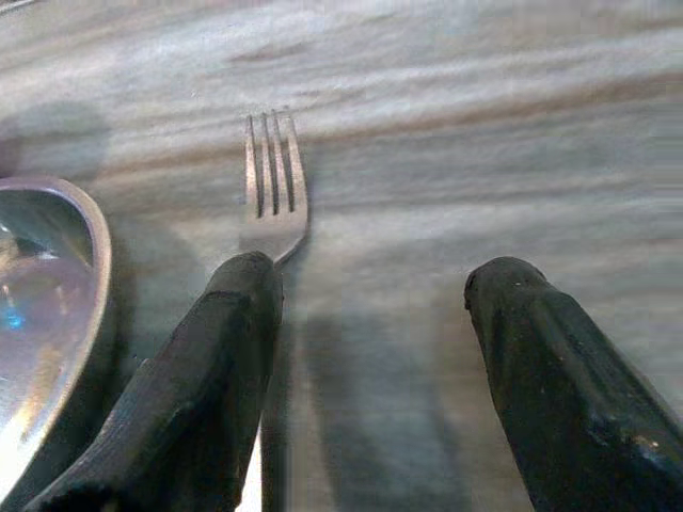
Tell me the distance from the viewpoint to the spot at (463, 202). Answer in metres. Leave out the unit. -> 0.128
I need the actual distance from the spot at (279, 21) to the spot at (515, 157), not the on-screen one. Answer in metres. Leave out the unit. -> 0.160
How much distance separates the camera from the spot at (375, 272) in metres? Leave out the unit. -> 0.121
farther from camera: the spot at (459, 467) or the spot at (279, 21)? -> spot at (279, 21)
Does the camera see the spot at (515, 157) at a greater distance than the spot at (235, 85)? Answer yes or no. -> no
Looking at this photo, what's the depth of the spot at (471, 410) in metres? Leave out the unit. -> 0.094
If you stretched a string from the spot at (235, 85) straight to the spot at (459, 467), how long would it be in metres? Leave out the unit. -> 0.183
